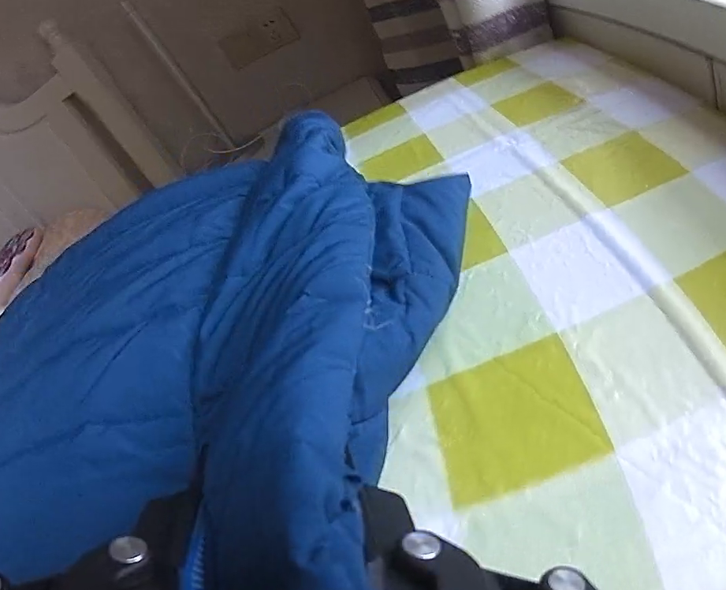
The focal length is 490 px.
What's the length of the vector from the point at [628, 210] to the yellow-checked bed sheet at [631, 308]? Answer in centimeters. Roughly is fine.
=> 6 centimetres
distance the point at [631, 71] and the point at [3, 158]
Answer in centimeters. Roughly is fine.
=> 140 centimetres
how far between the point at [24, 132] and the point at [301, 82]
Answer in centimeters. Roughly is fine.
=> 74 centimetres
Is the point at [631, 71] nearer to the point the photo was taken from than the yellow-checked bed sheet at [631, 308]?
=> no
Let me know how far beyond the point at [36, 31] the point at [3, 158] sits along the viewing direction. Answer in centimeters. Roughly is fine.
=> 15 centimetres
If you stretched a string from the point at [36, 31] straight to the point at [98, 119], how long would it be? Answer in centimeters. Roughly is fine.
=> 31 centimetres
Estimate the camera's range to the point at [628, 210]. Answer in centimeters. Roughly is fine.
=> 21 centimetres
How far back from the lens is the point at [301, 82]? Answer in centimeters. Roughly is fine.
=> 109 centimetres
